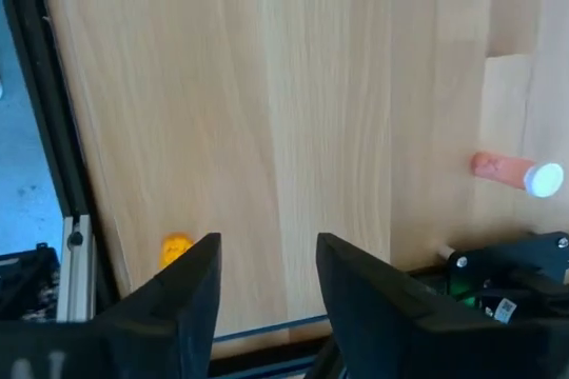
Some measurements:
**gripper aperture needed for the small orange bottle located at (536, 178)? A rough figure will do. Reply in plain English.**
Maybe 23 mm.

